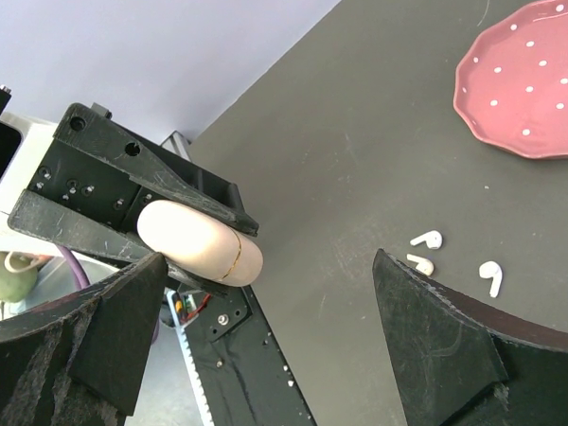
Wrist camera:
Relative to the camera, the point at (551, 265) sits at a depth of 328 mm.
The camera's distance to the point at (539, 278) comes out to 329 mm.
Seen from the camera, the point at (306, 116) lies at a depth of 550 mm.
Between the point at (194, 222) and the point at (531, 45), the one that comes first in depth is the point at (194, 222).
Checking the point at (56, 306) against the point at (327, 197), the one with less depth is the point at (56, 306).
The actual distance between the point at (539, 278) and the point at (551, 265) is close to 16 mm.
